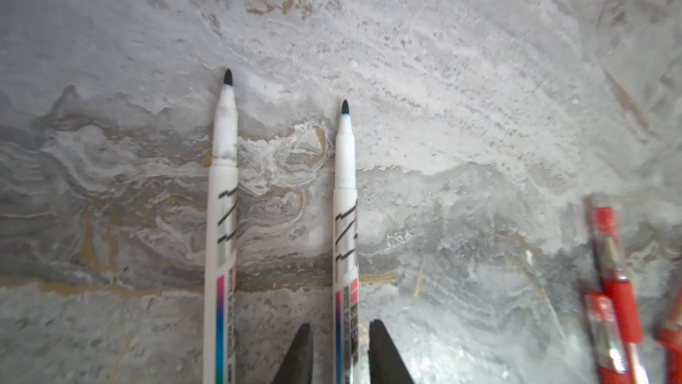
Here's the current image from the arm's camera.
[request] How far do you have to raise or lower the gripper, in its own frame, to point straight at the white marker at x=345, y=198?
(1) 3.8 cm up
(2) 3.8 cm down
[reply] (1) 3.8 cm up
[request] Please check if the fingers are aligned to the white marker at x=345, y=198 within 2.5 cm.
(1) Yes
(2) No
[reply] (2) No
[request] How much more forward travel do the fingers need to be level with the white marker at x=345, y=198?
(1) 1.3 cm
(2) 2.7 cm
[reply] (2) 2.7 cm
